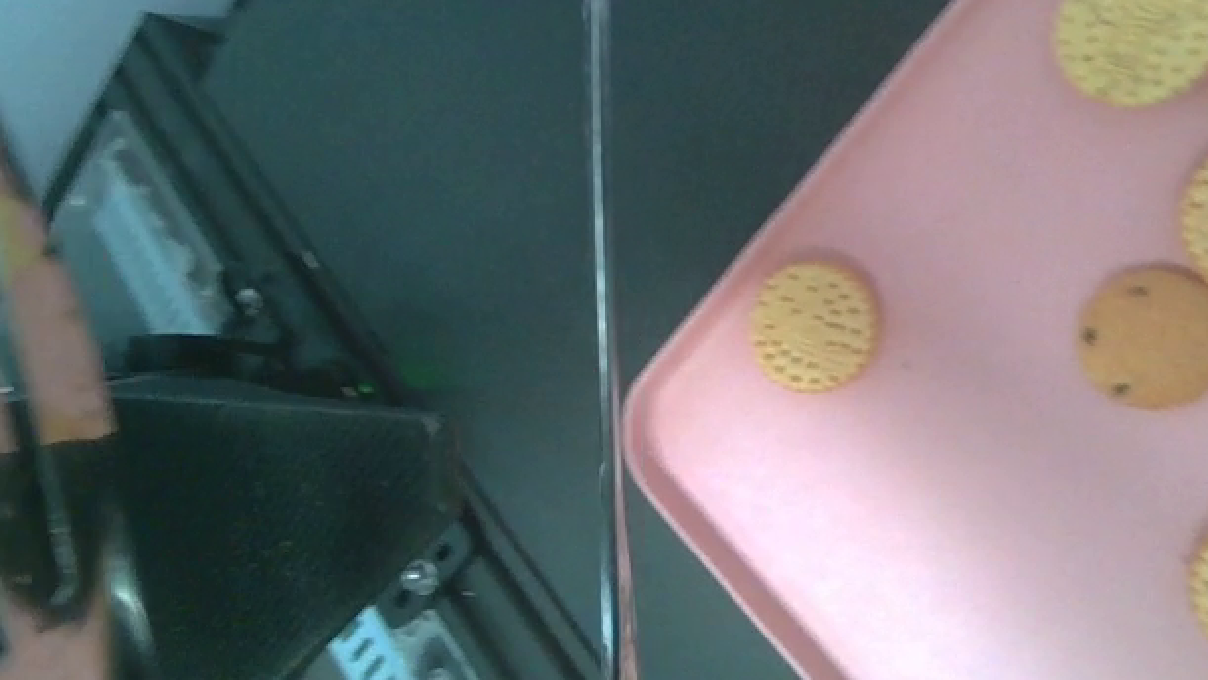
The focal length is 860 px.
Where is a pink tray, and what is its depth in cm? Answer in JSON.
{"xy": [948, 518], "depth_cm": 29.2}
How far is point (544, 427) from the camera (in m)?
0.38
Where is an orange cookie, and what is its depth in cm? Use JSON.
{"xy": [813, 311], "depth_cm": 30.9}
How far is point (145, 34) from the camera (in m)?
0.55
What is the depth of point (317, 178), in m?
0.47
